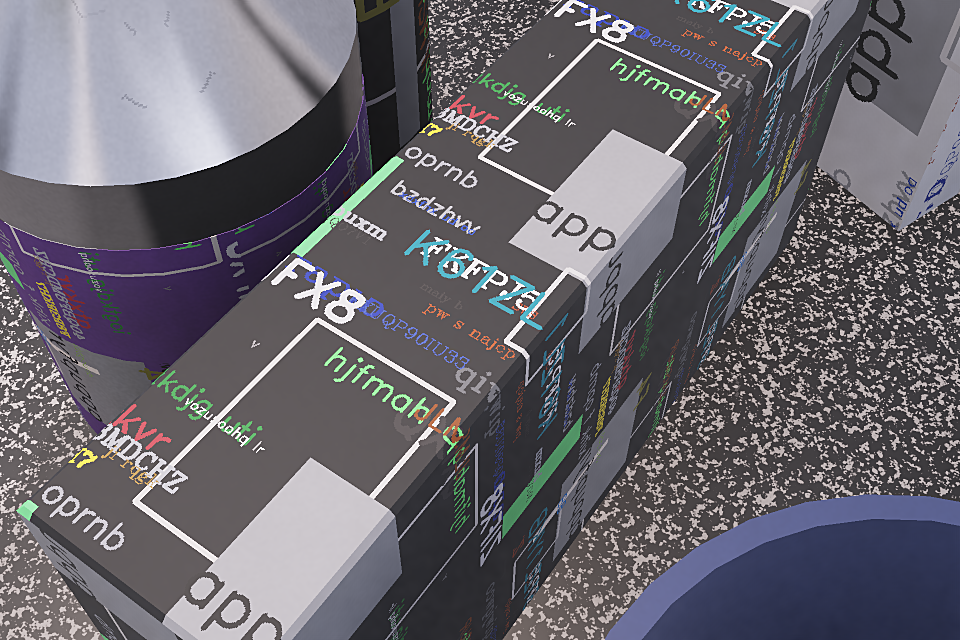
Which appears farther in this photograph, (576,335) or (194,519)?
(576,335)

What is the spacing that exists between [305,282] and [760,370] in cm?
13.3

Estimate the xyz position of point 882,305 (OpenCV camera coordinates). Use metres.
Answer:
(0.093, -0.003, 0.262)

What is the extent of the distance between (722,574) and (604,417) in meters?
0.075

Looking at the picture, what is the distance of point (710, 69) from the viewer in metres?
0.176

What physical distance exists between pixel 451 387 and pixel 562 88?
0.057 m

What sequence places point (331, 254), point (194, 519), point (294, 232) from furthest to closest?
point (294, 232)
point (331, 254)
point (194, 519)

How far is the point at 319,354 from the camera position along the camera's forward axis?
0.143 meters

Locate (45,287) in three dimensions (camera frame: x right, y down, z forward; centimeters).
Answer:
(-6.9, -0.5, 17.9)

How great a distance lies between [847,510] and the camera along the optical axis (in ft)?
0.407

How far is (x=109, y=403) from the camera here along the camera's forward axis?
20.4 cm

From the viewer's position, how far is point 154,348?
185mm

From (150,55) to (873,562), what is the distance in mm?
111

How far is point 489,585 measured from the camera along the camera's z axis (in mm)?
184

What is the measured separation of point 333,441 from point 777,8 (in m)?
0.105

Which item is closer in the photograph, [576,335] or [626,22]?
[576,335]

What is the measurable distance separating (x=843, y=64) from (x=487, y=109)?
91 millimetres

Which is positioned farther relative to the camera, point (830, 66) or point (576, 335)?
point (830, 66)

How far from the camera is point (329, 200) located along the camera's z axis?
0.592 ft

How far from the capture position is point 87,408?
21.4 cm

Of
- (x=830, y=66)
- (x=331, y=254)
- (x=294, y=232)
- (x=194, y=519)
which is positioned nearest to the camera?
(x=194, y=519)

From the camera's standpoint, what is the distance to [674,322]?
207 mm

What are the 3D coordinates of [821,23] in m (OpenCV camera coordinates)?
(0.058, -0.050, 0.192)
